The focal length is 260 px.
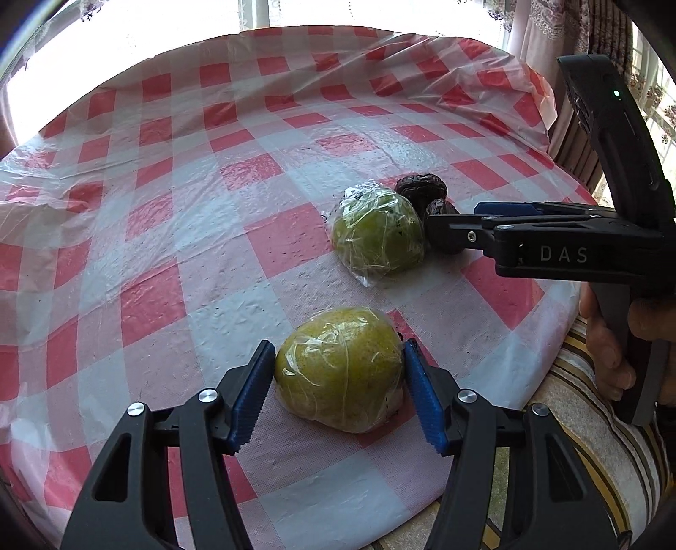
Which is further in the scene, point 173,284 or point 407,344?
point 173,284

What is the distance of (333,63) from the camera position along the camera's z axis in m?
0.396

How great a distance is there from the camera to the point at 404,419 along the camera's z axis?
0.366ft

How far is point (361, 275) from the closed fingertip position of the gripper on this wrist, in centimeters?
4.7

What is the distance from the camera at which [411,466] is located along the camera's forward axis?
0.096m

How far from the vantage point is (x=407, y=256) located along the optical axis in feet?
0.489

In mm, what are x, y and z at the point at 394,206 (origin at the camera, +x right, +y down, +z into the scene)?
(32, -43, 145)

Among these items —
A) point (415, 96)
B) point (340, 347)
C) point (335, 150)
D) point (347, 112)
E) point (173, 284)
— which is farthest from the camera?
point (415, 96)

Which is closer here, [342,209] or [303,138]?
[342,209]

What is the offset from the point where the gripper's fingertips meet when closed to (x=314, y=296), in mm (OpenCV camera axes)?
(-14, -26, 21)

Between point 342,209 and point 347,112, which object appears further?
point 347,112

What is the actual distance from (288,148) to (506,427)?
30.5 centimetres

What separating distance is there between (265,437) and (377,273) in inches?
4.27

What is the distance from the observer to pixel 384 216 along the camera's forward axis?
0.143 meters

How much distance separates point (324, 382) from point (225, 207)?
17.2 centimetres

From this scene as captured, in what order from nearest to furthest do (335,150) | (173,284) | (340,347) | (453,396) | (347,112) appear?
(453,396), (340,347), (173,284), (335,150), (347,112)

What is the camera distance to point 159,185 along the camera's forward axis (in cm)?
23.3

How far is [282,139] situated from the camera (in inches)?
11.09

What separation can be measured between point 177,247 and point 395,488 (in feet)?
0.695

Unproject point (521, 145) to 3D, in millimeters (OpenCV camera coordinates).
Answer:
(325, -242, 334)

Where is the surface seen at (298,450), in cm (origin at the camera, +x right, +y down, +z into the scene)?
(-1.9, 7.9, 10.2)

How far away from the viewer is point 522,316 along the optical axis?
14.3cm

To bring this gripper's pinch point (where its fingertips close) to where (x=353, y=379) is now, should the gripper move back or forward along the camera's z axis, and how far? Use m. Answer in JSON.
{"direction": "back", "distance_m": 0.036}

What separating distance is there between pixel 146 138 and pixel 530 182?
0.560 meters

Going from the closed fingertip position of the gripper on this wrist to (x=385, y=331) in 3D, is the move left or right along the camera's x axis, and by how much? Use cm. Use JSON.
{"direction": "right", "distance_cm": 2.0}

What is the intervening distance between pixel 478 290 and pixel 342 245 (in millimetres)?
94

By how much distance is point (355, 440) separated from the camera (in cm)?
10.6
